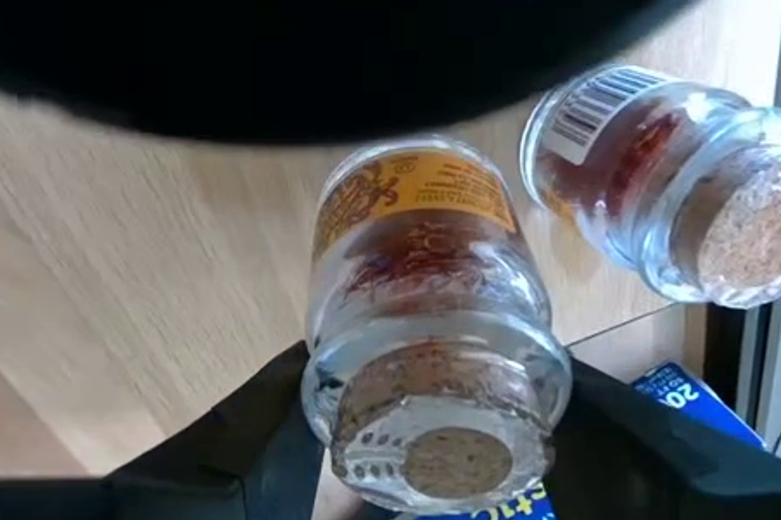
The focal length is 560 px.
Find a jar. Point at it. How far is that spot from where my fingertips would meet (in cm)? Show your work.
Where the fingertips would meet: pixel (428, 364), depth ≈ 10.9 cm
Jar: pixel (438, 370), depth ≈ 6.9 cm
Forward = object depth - fingertip depth = 6.9 - 10.9 = -4.0 cm
Right of the fingertips ≈ -0.3 cm
Down from the fingertips ≈ -0.6 cm
Total distance = √(forward² + right² + down²) = √((-4.0)² + (-0.3)² + (-0.6)²) = 4.1 cm
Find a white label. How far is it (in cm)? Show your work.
Position in the image: (598, 99)
Edge pixels: (548, 151), (642, 67)
Span in pixels = √((642 - 548)² + (151 - 67)²) = 126 px
Physical span ≈ 3.0 cm
Distance from the camera = focal length × physical span / span in pixels = 560 × 3.0 / 126 = 13.3 cm
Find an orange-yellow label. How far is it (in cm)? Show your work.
Position in the image: (410, 180)
Edge pixels: (320, 210), (503, 185)
Span in pixels = √((503 - 320)² + (210 - 185)²) = 185 px
Physical span ≈ 3.5 cm
Distance from the camera = focal length × physical span / span in pixels = 560 × 3.5 / 185 = 10.6 cm
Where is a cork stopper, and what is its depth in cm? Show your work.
Position in the image: (441, 448)
Edge pixels: (336, 427), (543, 427)
Span in pixels = 543 - 336 = 207 px
Physical span ≈ 2.6 cm
Distance from the camera = focal length × physical span / span in pixels = 560 × 2.6 / 207 = 7.0 cm
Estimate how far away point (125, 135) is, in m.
0.122
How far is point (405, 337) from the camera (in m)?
0.073
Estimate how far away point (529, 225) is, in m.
0.159
